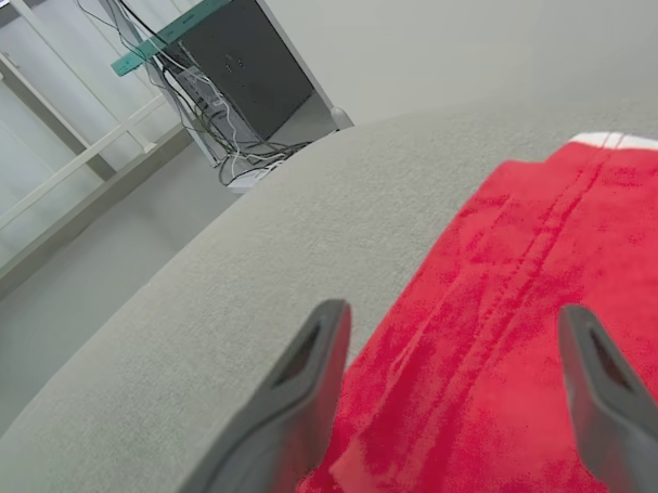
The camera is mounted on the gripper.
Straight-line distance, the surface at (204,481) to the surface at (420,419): 6.9cm.
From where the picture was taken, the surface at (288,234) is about 41.5cm away.
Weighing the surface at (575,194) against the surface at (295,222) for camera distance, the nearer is the surface at (575,194).
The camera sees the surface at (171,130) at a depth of 287.4cm.
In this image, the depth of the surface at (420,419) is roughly 12.7cm.
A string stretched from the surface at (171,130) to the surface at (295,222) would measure 260.0cm.
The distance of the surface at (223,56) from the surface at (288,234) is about 196.4cm.
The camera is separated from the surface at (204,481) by 7.0cm.
